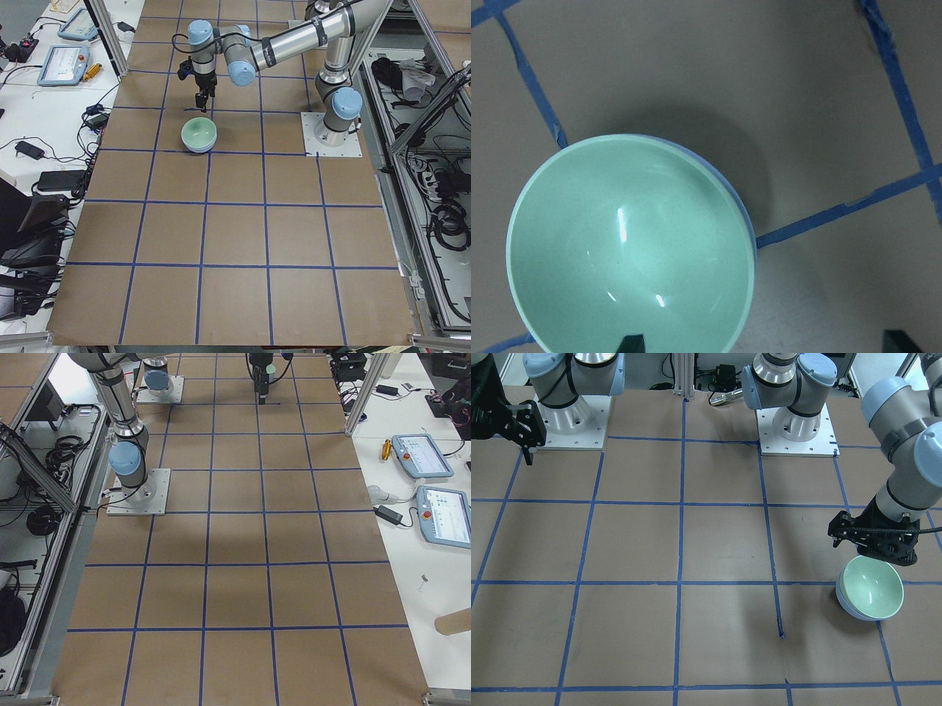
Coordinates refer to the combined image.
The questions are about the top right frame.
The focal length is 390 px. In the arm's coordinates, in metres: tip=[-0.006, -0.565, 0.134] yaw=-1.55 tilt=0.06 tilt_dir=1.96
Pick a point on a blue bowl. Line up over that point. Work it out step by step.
Blue bowl: pixel (747, 226)
Going straight down, the gripper lands at: (759, 252)
Gap right in the picture ≈ -0.007 m
Gap up in the picture ≈ 0.034 m
Picture right, in the arm's axes = (cos(yaw), sin(yaw)) = (cos(-1.55), sin(-1.55)) = (0.021, -1.000)
Picture up, in the arm's axes = (-sin(yaw), cos(yaw)) = (1.000, 0.021)
Move = gap right × picture right + gap up × picture up = -0.007 × (0.021, -1.000) + 0.034 × (1.000, 0.021) = (0.034, 0.008) m
New position = tip + move = (-0.006, -0.565) + (0.034, 0.008) = (0.028, -0.557) m
Length of the move = √(0.034² + 0.008²) = 0.035 m
Lined up before the move (within 0.02 m)? 0.035 ≥ 0.02, so no
